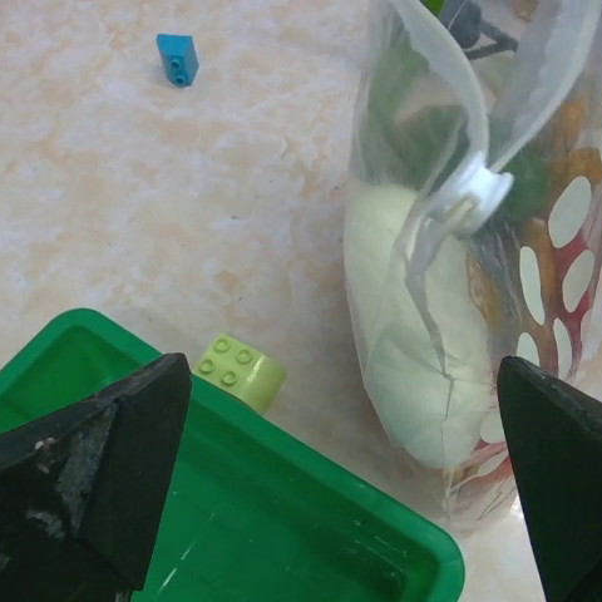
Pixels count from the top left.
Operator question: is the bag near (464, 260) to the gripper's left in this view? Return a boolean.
False
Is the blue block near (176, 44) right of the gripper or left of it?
left
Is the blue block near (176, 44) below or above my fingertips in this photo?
Above
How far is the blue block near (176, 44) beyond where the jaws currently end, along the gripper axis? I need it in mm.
398
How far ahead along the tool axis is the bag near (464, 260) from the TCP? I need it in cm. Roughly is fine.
5
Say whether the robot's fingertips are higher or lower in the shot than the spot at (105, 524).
Higher
